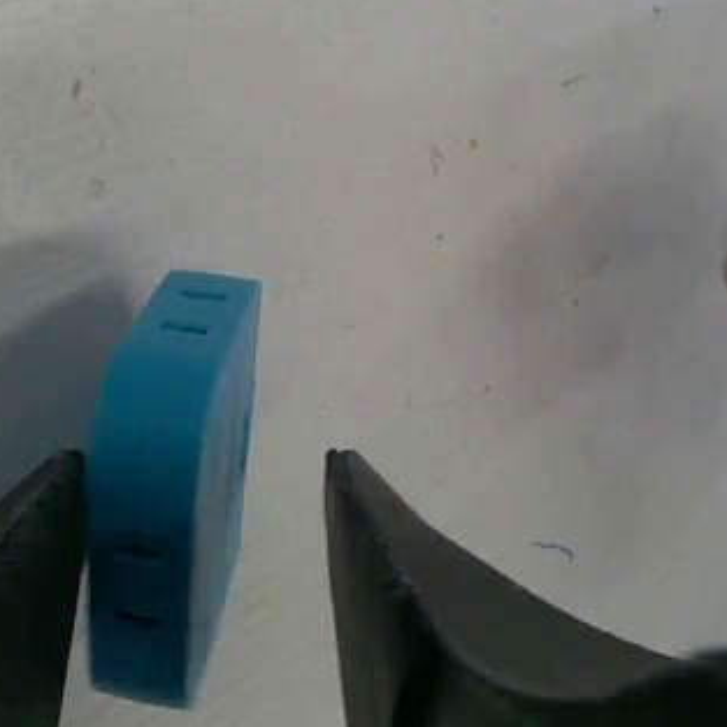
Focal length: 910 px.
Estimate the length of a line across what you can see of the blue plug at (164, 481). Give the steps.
True size ~ 7.0 cm
Endpoints: (143, 699), (185, 271)
Size in pixels = sqrt((185 - 143)**2 + (699 - 271)**2) = 430 px
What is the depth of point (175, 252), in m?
0.19
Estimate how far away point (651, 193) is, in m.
0.30
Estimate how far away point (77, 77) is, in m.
0.17
